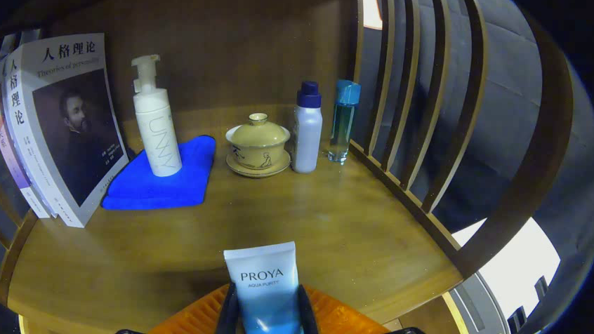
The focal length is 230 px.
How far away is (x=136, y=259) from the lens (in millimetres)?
159

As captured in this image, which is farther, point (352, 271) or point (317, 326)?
point (352, 271)

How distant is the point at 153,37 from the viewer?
0.799 ft

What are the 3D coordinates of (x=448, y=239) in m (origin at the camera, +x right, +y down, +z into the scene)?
(0.165, 0.080, 0.194)

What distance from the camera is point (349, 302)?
0.15 meters

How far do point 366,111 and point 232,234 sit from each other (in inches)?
11.57

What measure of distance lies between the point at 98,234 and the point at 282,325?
0.23 metres

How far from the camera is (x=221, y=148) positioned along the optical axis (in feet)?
1.19

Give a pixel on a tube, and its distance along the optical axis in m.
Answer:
(267,309), 0.110 m

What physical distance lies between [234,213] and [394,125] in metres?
0.23

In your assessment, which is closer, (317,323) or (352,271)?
(317,323)

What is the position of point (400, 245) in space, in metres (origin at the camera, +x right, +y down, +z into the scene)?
(0.109, 0.087, 0.206)

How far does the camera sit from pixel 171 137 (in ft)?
0.87

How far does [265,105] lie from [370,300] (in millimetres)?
346

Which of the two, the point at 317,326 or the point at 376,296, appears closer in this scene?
the point at 317,326

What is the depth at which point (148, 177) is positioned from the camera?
0.25 meters

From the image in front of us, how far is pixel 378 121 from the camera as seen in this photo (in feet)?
1.02

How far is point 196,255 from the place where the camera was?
0.18 m
